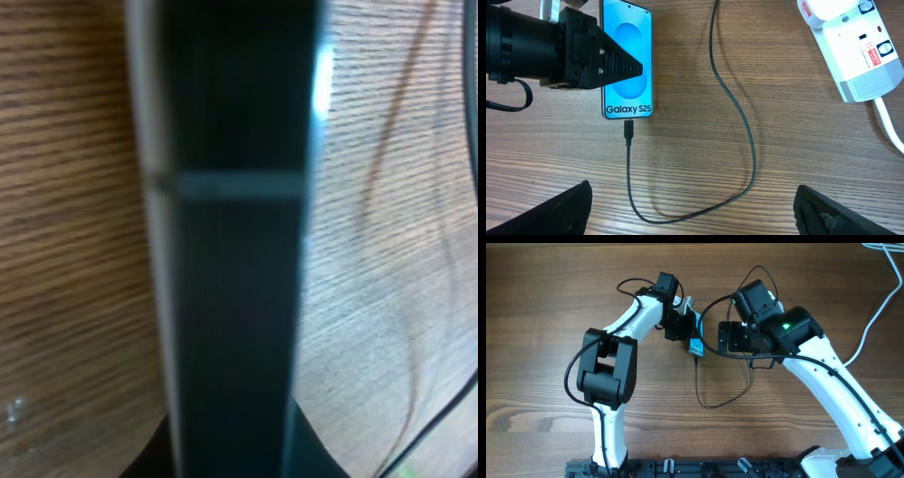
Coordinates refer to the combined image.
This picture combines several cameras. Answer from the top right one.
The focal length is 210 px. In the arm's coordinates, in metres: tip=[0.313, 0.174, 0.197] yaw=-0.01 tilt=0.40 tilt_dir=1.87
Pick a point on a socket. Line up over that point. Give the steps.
Socket: at (845, 45)
Spot straight below the gripper: (712, 134)
Gap right in the picture ≈ 0.156 m
Gap up in the picture ≈ 0.112 m
Picture right, in the arm's axes = (cos(yaw), sin(yaw)) = (cos(-0.01), sin(-0.01)) = (1.000, -0.010)
Picture up, in the arm's axes = (-sin(yaw), cos(yaw)) = (0.010, 1.000)
Move = gap right · picture right + gap up · picture up = 0.156 · (1.000, -0.010) + 0.112 · (0.010, 1.000) = (0.157, 0.110) m
Target = tip + move = (0.313, 0.174) + (0.157, 0.110) = (0.470, 0.284) m
Distance to move = √(0.157² + 0.110²) = 0.192 m
Already lined up (within 0.02 m)? 0.192 ≥ 0.02, so no
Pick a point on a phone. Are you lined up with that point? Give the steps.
Phone: at (627, 98)
Spot straight below the gripper: (712, 134)
Gap right in the picture ≈ -0.105 m
Gap up in the picture ≈ 0.049 m
Picture right, in the arm's axes = (cos(yaw), sin(yaw)) = (cos(-0.01), sin(-0.01)) = (1.000, -0.010)
Picture up, in the arm's axes = (-sin(yaw), cos(yaw)) = (0.010, 1.000)
Move = gap right · picture right + gap up · picture up = -0.105 · (1.000, -0.010) + 0.049 · (0.010, 1.000) = (-0.105, 0.050) m
Target = tip + move = (0.313, 0.174) + (-0.105, 0.050) = (0.208, 0.224) m
Distance to move = √((-0.105)² + 0.050²) = 0.116 m
Lined up (within 0.02 m)? 0.116 ≥ 0.02, so no
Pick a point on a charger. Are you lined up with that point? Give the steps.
Charger: at (628, 133)
Spot straight below the gripper: (712, 134)
Gap right in the picture ≈ -0.115 m
Gap up in the picture ≈ 0.002 m
Picture right, in the arm's axes = (cos(yaw), sin(yaw)) = (cos(-0.01), sin(-0.01)) = (1.000, -0.010)
Picture up, in the arm's axes = (-sin(yaw), cos(yaw)) = (0.010, 1.000)
Move = gap right · picture right + gap up · picture up = -0.115 · (1.000, -0.010) + 0.002 · (0.010, 1.000) = (-0.115, 0.003) m
Target = tip + move = (0.313, 0.174) + (-0.115, 0.003) = (0.198, 0.177) m
Distance to move = √((-0.115)² + 0.003²) = 0.115 m
Lined up (within 0.02 m)? 0.115 ≥ 0.02, so no
